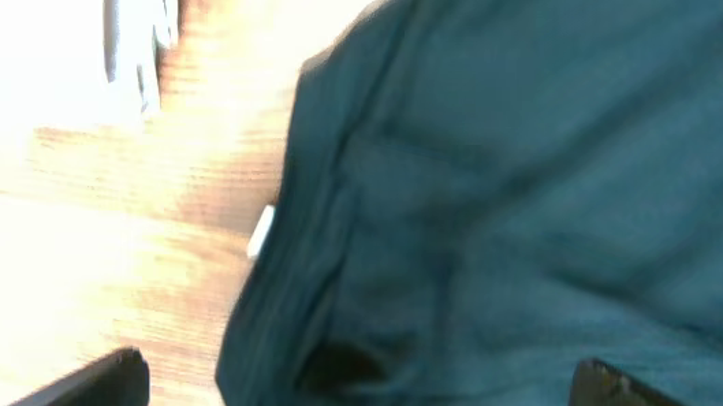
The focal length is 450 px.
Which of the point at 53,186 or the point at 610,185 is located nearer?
the point at 610,185

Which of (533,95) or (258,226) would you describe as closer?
(533,95)

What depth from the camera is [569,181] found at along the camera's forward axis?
226 mm

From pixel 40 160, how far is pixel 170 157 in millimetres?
78

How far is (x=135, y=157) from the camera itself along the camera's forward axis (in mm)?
245

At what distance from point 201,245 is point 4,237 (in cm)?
12.2

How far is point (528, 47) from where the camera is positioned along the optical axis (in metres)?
0.220

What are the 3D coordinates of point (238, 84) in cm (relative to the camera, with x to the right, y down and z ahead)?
(-6.5, -6.2, 23.5)

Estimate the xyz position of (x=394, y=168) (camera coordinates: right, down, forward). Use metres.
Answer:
(0.017, -0.018, 0.233)

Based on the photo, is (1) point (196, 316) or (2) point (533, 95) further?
(1) point (196, 316)

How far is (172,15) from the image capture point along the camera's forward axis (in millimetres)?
216

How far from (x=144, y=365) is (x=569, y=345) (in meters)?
0.218

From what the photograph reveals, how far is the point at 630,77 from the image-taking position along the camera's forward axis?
8.55 inches

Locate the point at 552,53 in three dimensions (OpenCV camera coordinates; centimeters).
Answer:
(9.4, -7.3, 21.9)

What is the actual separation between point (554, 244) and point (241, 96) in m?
0.182

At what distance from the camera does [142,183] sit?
247 mm

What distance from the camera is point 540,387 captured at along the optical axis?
0.791 feet

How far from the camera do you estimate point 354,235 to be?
23.9 cm

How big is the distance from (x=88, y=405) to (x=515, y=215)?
0.667ft

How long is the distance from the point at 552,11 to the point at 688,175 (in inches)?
4.17

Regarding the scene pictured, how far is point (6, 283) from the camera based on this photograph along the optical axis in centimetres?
26.3
